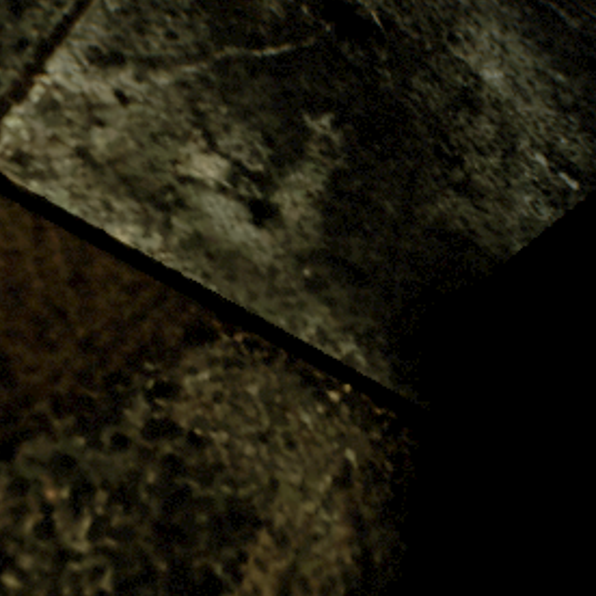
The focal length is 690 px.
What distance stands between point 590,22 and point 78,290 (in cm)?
484

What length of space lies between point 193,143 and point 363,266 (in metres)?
0.82

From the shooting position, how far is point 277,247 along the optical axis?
2704 mm

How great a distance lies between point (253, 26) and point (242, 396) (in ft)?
6.49

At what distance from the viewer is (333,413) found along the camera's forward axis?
2367 mm

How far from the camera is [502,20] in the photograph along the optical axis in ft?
16.3

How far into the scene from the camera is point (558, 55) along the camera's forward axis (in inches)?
202

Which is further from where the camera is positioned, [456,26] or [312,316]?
[456,26]

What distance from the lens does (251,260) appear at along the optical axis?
2.59 meters

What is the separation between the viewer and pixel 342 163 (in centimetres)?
323

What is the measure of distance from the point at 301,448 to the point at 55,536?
869 mm

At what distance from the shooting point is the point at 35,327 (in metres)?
1.95

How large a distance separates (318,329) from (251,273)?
0.31m

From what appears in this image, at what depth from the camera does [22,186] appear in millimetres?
2235

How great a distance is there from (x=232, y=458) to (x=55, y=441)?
1.79 feet

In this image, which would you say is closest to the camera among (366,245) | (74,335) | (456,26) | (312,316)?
(74,335)

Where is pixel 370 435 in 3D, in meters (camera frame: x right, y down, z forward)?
(0.24, 0.48, 2.40)

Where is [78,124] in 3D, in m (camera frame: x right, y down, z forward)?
(-0.79, -0.60, 2.53)

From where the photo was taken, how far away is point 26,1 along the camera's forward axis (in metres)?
2.77

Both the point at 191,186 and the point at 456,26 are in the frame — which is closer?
the point at 191,186

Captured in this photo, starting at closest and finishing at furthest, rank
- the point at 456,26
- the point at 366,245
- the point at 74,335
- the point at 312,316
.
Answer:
the point at 74,335 → the point at 312,316 → the point at 366,245 → the point at 456,26

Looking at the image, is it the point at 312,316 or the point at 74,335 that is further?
the point at 312,316

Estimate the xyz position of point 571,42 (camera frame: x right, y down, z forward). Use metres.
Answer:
(1.71, -1.58, 5.36)
